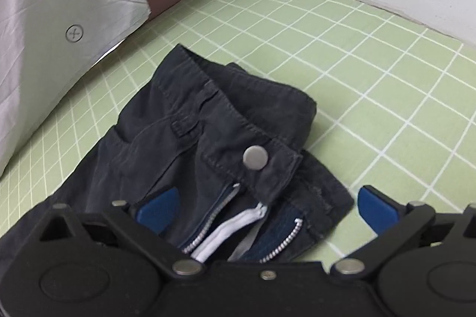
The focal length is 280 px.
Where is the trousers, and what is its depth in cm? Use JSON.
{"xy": [227, 129], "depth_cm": 18.8}
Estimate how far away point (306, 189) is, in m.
0.184
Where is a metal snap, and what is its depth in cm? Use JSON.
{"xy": [255, 157], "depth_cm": 18.4}
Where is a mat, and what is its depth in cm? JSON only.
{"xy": [414, 84], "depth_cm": 23.1}
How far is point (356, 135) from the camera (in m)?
0.217
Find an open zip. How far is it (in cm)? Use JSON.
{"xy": [227, 226], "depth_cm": 15.9}
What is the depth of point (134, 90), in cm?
34.0
